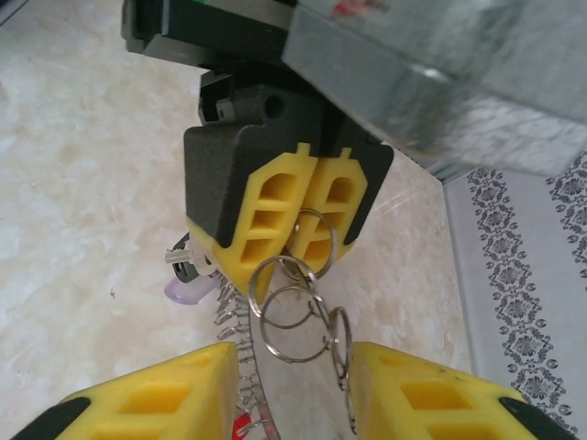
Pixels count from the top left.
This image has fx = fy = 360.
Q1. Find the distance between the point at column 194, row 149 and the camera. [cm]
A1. 12.2

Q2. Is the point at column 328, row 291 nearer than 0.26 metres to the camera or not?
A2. No.

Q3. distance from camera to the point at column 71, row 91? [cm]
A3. 34.1

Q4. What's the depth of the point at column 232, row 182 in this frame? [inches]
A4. 3.9

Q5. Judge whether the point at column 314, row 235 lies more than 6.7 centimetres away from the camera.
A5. Yes.

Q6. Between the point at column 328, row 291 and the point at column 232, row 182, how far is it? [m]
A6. 0.361

